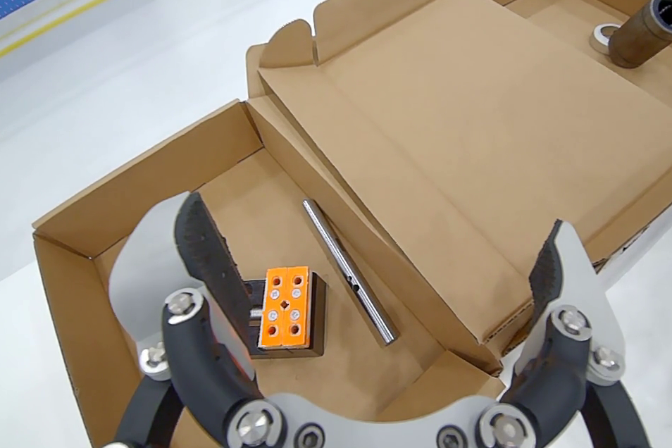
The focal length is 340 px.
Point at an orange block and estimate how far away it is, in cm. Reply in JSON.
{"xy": [287, 308], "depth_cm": 23.7}
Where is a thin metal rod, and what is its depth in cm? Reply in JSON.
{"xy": [348, 271], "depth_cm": 28.7}
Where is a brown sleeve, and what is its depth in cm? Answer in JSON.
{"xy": [651, 29], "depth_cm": 34.0}
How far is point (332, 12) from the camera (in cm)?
34.6
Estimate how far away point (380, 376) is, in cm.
25.3
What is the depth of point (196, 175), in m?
0.34
